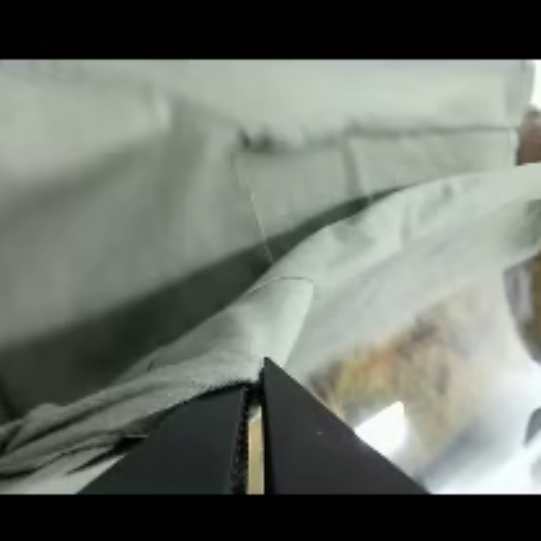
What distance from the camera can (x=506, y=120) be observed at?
66.5 centimetres

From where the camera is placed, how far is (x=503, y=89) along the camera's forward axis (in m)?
0.654

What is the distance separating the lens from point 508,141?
67.3 centimetres

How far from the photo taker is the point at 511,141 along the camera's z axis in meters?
0.680

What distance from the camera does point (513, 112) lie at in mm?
680
